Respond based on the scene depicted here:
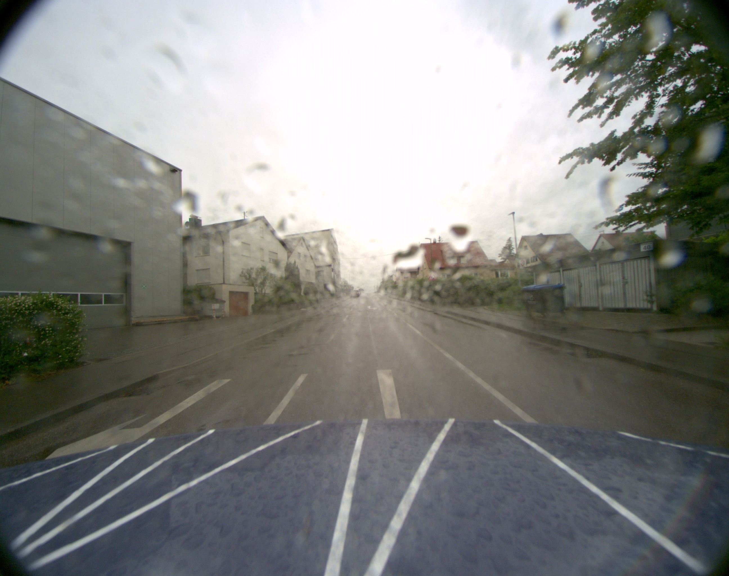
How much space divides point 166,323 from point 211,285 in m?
5.44

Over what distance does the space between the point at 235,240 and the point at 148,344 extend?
735 inches

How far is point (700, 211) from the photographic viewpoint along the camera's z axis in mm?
5331

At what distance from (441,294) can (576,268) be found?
41.0ft

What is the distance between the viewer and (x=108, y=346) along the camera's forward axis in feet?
28.7

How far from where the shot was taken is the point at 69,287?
12847mm

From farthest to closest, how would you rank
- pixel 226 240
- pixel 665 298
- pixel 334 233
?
pixel 334 233 > pixel 226 240 > pixel 665 298

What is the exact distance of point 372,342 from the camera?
27.2 feet

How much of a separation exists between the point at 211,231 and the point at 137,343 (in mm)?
19872

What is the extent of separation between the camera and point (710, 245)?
29.2 ft

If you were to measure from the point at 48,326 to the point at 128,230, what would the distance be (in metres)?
13.2

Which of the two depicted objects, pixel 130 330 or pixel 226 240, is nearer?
pixel 130 330

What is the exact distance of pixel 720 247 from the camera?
28.6 ft

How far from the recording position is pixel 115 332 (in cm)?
1258

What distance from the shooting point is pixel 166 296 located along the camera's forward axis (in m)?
17.0

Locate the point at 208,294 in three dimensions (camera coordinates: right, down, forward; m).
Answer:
(-12.22, 0.32, 19.87)

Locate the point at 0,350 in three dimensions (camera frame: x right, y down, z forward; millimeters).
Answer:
(-6858, 1109, 4806)

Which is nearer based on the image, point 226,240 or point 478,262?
point 226,240

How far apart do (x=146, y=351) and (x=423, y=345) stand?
27.6 feet

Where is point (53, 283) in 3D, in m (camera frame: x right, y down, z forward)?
(-15.07, -0.36, 12.32)

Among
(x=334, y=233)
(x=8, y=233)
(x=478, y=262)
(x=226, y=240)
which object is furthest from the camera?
(x=334, y=233)

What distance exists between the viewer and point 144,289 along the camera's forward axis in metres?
15.7

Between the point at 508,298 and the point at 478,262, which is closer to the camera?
the point at 508,298
